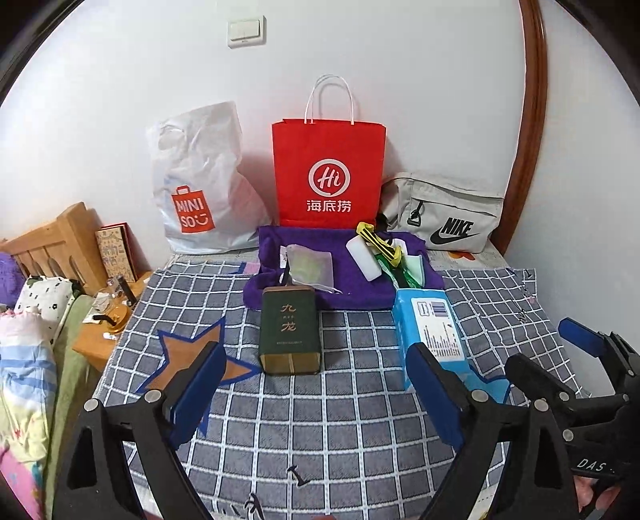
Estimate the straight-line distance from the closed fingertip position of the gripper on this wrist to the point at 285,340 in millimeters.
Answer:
177

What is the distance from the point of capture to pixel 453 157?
54.2cm

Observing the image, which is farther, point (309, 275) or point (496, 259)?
point (496, 259)

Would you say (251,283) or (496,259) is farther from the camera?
(496,259)

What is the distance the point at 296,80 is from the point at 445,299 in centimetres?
55.4

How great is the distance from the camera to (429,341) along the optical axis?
0.30m

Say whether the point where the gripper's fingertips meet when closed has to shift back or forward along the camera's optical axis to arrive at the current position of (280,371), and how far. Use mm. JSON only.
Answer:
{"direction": "forward", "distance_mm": 187}

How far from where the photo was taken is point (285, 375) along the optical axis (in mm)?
324

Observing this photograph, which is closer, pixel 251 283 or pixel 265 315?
pixel 265 315

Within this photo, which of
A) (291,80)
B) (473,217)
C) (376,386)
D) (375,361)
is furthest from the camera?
(473,217)

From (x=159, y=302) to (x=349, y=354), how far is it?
0.37 meters

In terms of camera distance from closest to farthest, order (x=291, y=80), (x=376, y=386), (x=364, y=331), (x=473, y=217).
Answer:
(x=376, y=386) → (x=364, y=331) → (x=291, y=80) → (x=473, y=217)

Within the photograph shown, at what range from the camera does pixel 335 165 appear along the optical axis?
459 mm

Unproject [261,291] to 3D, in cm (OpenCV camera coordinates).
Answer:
(-9.0, 2.3, 39.5)

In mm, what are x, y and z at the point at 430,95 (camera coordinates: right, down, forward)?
(285, -455, 437)

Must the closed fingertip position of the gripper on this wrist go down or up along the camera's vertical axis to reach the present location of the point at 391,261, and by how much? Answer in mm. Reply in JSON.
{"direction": "up", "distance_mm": 65}

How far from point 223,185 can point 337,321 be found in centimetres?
31.4

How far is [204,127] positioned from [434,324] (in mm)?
484

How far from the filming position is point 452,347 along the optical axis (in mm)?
292

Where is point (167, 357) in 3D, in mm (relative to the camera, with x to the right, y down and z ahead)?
(-238, 126, 327)

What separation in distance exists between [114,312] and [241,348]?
0.37 metres

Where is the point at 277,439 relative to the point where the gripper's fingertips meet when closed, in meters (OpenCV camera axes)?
(-0.047, 0.163, 0.122)

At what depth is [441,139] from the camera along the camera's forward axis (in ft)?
1.68

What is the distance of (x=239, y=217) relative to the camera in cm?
46.9

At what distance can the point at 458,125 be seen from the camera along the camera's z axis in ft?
1.58

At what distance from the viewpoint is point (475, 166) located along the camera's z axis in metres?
0.55

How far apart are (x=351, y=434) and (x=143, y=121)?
824 mm
